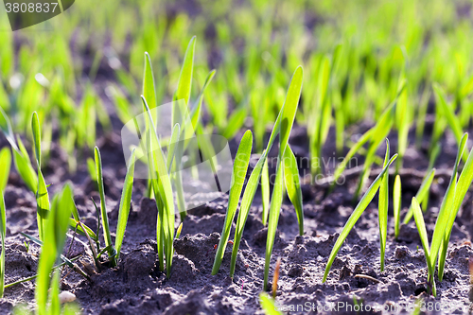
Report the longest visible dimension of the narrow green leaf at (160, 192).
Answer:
That's around 3.4 inches.
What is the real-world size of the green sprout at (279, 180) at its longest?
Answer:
close to 4.1 inches
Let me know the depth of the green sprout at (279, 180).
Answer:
Close to 11.2 inches.
